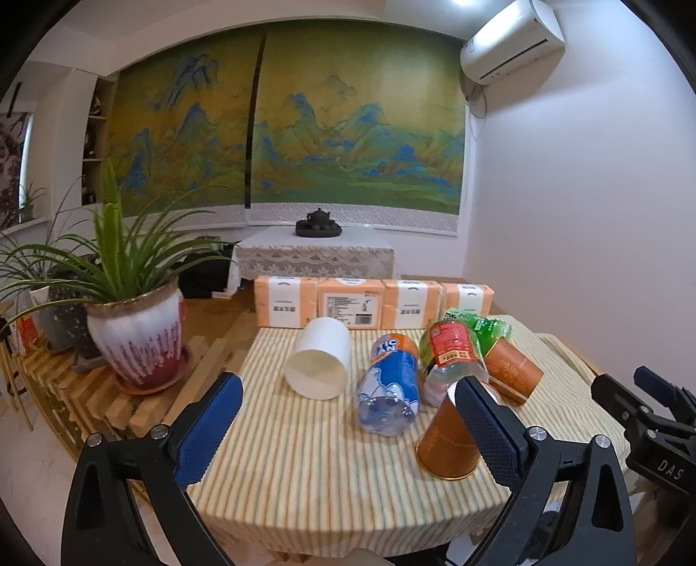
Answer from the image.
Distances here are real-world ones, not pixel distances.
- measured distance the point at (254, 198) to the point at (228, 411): 1.85 meters
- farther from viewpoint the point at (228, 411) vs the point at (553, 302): The point at (553, 302)
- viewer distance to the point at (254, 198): 1.68 meters
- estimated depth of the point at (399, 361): 0.29 meters
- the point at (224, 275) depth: 1.30 meters
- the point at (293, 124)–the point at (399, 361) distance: 1.78 meters
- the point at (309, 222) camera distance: 1.35 meters
